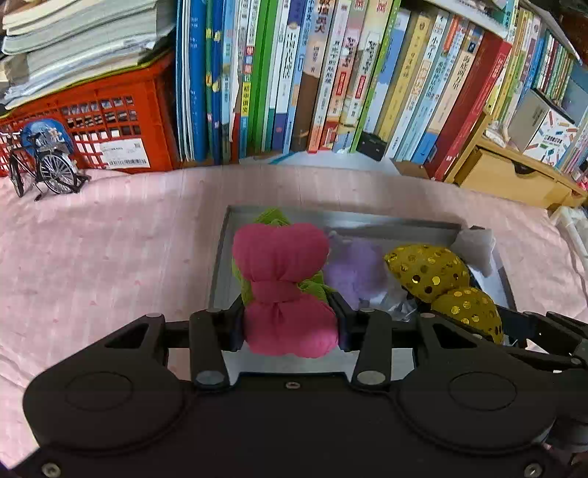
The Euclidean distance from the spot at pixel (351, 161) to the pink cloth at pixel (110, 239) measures 30.4 centimeters.
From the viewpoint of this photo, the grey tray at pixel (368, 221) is 25.7 centimeters away.
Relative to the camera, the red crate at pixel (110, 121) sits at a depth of 22.6 centimeters.
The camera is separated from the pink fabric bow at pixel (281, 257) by 11.4 centimeters.
